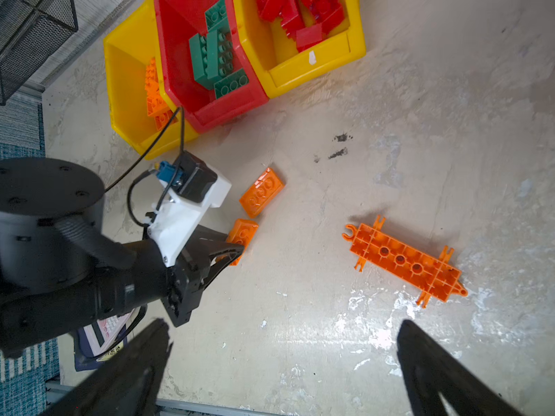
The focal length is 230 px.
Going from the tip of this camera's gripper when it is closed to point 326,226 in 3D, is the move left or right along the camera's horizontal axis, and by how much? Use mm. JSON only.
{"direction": "right", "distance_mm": 60}

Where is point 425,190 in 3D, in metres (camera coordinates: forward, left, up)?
(0.241, -0.155, 0.017)

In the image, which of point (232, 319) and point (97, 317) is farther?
point (232, 319)

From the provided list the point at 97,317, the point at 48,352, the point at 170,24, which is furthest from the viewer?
the point at 48,352

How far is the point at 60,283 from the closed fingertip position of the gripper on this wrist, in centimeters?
15.5

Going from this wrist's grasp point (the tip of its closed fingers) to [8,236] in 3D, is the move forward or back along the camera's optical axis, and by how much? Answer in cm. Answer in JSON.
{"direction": "forward", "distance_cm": 3.0}

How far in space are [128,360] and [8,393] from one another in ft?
2.67

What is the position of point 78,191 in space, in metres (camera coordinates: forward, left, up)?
(0.150, 0.125, 0.010)

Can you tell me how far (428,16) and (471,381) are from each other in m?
0.31

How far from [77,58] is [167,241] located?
2.074 feet

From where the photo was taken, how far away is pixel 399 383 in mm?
248

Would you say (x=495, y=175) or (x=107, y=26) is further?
(x=107, y=26)

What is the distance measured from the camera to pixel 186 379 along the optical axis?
1.266 ft

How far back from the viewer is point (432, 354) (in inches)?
2.92

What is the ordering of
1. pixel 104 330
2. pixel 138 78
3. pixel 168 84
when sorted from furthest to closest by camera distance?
pixel 104 330, pixel 138 78, pixel 168 84

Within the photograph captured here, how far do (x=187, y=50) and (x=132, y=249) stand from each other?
28.6 centimetres

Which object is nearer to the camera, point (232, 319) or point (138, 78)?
point (232, 319)

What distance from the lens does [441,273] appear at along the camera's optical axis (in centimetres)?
21.5

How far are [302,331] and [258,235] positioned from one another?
0.425ft

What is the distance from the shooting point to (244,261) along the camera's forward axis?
0.34 metres

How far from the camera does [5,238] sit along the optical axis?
0.410 ft

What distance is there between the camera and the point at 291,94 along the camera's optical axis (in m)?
0.31

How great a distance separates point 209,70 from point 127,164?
267mm

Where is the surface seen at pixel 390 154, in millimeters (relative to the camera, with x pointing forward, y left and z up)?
(256, -125, 55)

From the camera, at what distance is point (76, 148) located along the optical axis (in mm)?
562

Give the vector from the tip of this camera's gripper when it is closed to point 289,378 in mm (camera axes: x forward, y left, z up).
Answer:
(210, -15, -157)

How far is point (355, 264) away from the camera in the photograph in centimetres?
27.1
